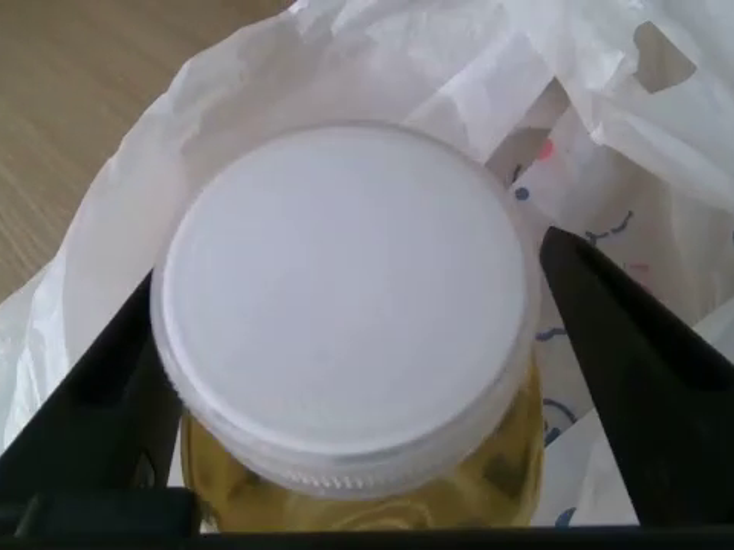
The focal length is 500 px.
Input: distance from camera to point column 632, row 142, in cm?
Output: 19.7 centimeters
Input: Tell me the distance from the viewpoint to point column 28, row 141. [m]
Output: 0.282 meters
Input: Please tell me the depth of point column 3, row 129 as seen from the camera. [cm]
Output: 28.7 centimeters
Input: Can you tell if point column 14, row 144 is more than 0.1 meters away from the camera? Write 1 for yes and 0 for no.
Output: 1
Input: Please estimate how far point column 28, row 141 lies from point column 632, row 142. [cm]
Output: 31.6 centimeters
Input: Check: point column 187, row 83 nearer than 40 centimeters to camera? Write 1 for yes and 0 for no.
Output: 1
